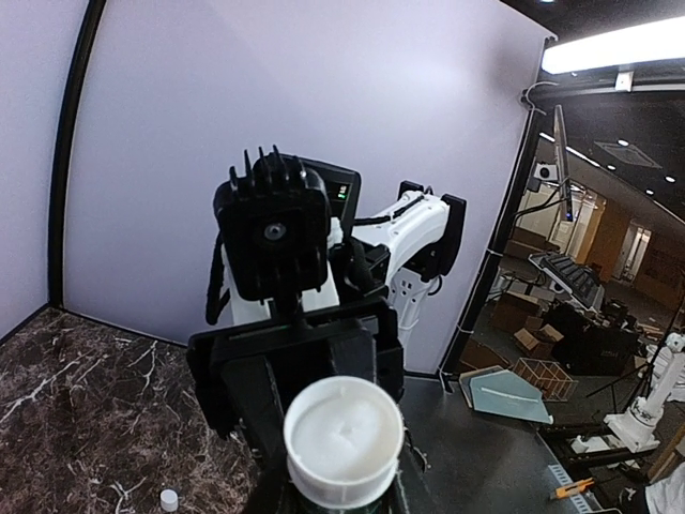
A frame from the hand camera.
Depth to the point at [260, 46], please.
63.9 cm

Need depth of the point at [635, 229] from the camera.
384.8 cm

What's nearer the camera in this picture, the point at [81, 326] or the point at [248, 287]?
The point at [248, 287]

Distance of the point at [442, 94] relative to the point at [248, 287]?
70.7 cm

